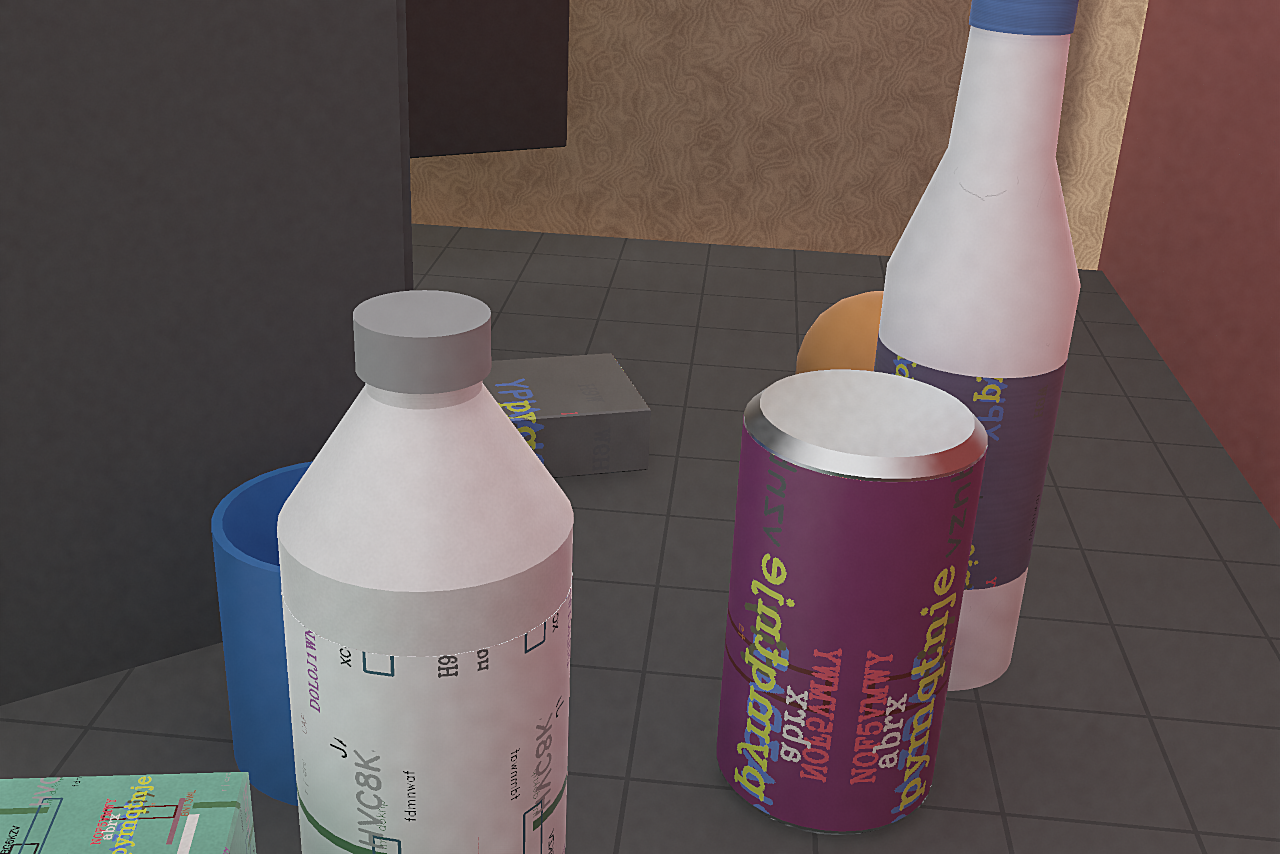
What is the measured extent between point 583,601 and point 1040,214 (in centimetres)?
21.4

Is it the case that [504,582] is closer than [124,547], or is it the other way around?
[504,582]

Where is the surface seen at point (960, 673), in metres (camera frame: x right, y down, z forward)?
(0.108, 0.083, 0.462)

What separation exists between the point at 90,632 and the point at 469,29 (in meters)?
0.45

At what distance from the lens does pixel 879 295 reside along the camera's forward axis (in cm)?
61.1

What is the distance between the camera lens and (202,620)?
46.5 centimetres

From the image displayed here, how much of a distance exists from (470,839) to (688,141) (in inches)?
26.80

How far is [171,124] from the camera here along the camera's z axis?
0.40 meters

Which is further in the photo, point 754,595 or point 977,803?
point 977,803

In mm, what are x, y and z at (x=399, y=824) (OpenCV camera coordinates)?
(-56, 92, 317)

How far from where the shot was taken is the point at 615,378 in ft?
2.04

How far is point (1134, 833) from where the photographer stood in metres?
0.40

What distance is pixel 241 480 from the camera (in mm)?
453

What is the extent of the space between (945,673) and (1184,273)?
429 millimetres

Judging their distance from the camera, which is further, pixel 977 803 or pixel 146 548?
pixel 146 548

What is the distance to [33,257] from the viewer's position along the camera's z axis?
390 mm

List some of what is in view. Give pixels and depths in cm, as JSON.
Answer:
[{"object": "bottle", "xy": [428, 605], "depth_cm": 29.3}]

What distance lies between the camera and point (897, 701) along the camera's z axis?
0.38 m
